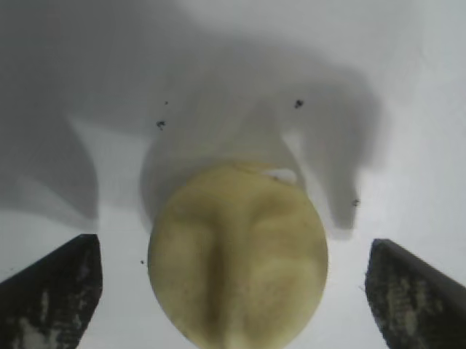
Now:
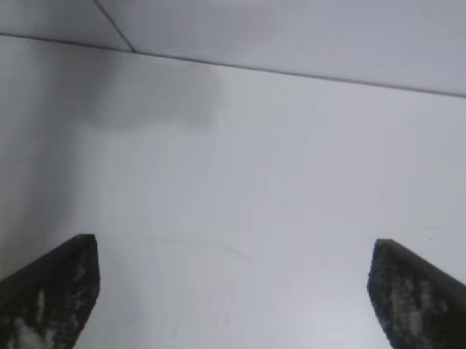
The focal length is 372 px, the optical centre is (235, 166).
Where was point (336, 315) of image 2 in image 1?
out of view
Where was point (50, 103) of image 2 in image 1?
out of view
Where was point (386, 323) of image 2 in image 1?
on the gripper
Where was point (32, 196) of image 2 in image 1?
out of view
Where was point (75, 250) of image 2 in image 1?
on the gripper
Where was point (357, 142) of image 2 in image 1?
out of view
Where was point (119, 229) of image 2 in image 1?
out of view
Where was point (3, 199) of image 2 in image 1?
out of view
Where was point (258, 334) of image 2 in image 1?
[331, 102]
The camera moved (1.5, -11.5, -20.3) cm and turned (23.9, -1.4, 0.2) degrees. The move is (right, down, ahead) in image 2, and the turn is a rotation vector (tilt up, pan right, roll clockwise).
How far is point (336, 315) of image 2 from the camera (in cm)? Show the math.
Same point in image 1: out of view, so can't triangulate
Depth by eye ≈ 32.6 cm
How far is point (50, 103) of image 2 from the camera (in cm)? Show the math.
Same point in image 1: out of view, so can't triangulate
Depth by eye ≈ 36.9 cm
